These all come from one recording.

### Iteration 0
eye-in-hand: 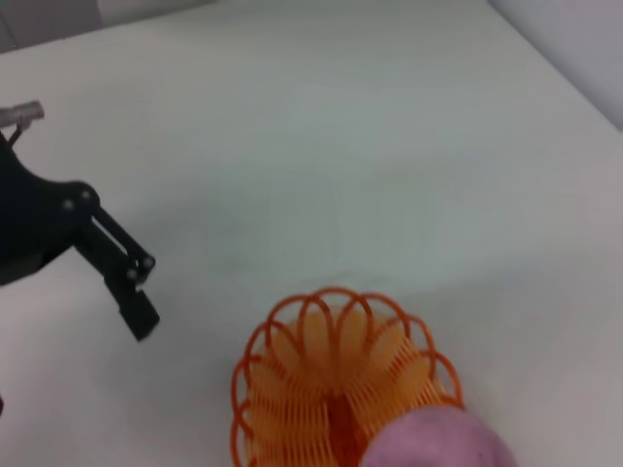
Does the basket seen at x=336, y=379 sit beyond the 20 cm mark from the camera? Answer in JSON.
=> {"estimate": true}
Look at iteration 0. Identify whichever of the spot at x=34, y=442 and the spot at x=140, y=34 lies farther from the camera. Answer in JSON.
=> {"estimate": "spot at x=140, y=34"}
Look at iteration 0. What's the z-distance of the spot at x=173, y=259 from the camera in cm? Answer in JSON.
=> {"estimate_cm": 44}

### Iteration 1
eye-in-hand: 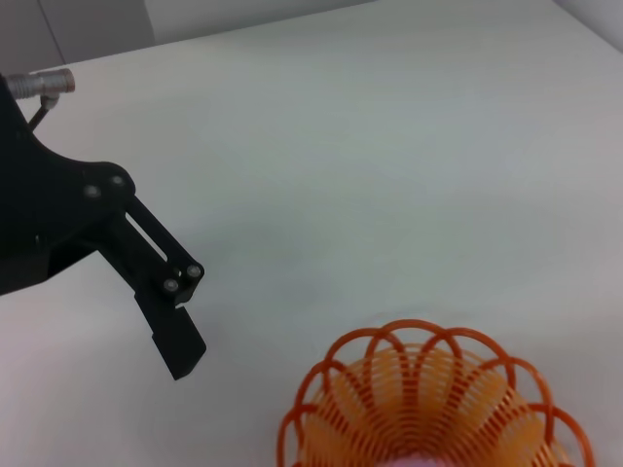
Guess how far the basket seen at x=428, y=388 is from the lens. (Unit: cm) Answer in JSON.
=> {"estimate_cm": 29}
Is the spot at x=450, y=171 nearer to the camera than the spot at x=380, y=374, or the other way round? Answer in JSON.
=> {"estimate": "spot at x=380, y=374"}
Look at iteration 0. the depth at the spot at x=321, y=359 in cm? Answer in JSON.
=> {"estimate_cm": 37}
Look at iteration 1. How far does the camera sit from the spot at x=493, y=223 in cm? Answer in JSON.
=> {"estimate_cm": 39}
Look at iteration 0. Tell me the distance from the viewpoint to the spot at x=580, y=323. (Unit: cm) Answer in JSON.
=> {"estimate_cm": 39}
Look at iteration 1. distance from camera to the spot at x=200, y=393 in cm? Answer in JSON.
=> {"estimate_cm": 32}
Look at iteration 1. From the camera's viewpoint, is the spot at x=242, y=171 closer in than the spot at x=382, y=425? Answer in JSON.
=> {"estimate": false}
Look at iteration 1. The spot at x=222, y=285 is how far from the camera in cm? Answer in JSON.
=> {"estimate_cm": 37}
